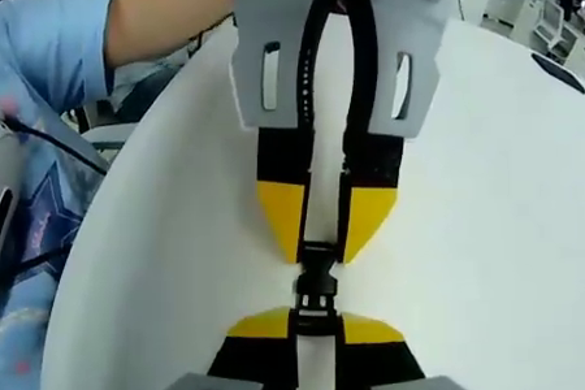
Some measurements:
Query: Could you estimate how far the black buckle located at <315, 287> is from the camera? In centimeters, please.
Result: 13.7 centimeters or so.
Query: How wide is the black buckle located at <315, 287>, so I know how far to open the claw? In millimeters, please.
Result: It measures about 22 millimeters.
